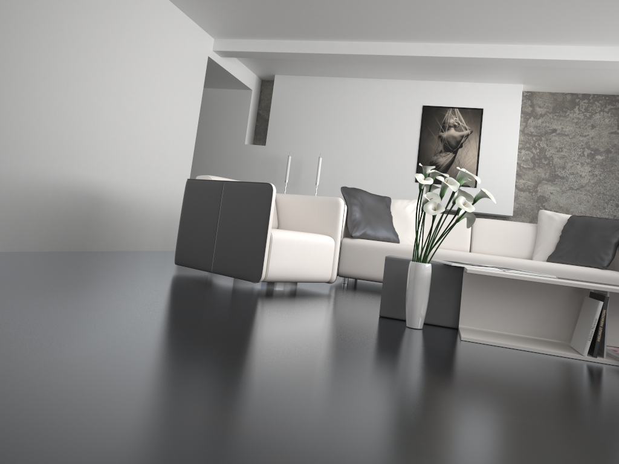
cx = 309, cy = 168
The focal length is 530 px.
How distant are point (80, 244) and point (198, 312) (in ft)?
8.42

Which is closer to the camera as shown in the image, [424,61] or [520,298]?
[520,298]

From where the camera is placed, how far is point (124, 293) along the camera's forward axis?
252cm

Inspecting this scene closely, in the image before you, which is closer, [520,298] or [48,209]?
[520,298]

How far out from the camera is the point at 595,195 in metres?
6.42

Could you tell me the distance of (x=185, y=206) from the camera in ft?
12.3

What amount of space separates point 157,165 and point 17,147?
1.76 meters

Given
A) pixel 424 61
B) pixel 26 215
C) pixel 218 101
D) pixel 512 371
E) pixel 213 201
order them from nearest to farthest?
1. pixel 512 371
2. pixel 213 201
3. pixel 26 215
4. pixel 424 61
5. pixel 218 101

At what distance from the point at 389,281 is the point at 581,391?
1186mm

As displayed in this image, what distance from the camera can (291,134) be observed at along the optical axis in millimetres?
7282

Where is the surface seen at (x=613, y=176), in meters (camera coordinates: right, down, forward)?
(3.66, 0.10, 6.40)

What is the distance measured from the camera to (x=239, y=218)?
3384 mm

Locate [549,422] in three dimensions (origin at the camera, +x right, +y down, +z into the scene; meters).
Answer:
(0.60, 0.63, 1.33)

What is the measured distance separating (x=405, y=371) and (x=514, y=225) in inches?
135

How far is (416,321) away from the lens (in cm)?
252

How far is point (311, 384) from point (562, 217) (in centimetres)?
386

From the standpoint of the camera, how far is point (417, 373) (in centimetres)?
166

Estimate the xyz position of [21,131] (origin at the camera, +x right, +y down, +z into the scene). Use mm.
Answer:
(-2006, -256, 3707)

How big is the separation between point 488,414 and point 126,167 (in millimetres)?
4187

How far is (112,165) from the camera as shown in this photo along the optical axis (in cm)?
470

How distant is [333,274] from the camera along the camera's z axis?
3729mm

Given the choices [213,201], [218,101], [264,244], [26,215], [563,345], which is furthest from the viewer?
[218,101]

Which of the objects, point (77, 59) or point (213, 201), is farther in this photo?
point (77, 59)
